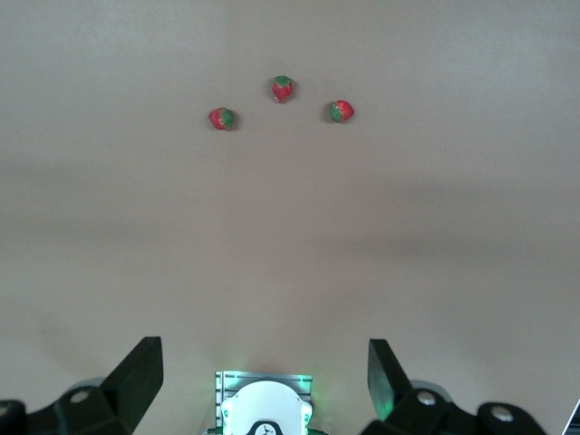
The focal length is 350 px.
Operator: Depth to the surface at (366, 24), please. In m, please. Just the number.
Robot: 0.491
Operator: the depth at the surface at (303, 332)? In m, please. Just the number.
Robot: 0.675
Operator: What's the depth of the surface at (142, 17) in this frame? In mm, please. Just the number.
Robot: 484
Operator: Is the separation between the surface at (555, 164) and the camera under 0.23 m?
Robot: No
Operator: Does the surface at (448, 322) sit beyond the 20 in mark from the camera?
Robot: Yes
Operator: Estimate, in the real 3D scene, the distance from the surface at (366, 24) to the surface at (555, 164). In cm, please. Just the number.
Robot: 38.0
